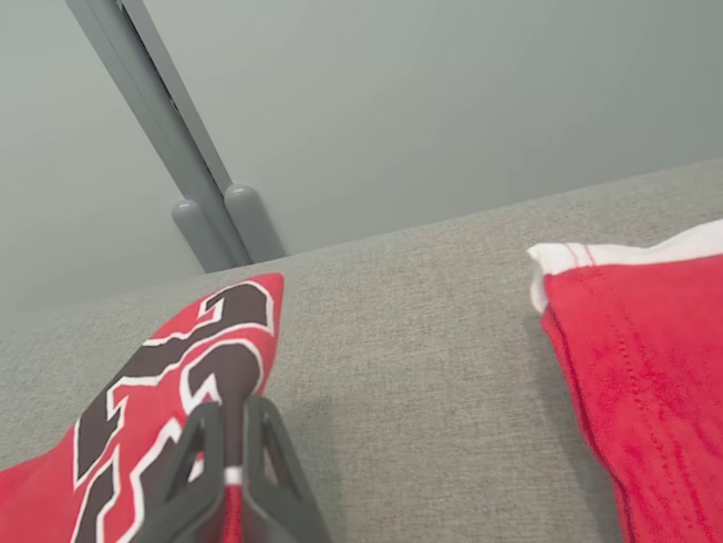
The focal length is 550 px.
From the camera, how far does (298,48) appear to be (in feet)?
1.725

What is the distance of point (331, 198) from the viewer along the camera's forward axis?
63.3 cm

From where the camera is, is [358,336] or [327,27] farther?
[327,27]

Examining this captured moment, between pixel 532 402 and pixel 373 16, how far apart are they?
406 millimetres

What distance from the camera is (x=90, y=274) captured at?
2.316 ft

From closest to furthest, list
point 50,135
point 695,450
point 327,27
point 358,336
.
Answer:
point 695,450 < point 358,336 < point 327,27 < point 50,135

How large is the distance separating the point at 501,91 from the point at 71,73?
1.339 ft

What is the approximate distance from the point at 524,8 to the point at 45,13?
0.415 m

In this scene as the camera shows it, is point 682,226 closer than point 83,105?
Yes

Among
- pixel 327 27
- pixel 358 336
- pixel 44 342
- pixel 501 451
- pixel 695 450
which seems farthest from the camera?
pixel 327 27

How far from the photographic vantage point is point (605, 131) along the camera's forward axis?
58.8 centimetres

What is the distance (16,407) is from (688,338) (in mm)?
296

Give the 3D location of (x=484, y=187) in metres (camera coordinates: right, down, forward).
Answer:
(0.119, -0.083, 0.628)

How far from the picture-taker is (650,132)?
590 mm

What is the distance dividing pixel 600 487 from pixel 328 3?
44.8 centimetres

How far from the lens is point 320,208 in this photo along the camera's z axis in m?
0.641

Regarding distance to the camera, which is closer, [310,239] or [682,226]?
[682,226]

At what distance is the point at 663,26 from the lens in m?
0.528

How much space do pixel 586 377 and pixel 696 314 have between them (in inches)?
1.37

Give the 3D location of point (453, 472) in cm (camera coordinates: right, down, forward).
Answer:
(3.0, 6.7, 18.6)

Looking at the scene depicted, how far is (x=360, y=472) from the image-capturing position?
0.192 meters

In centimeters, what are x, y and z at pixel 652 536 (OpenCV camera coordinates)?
(6.4, 5.9, 13.1)

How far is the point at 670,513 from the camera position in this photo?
135 millimetres
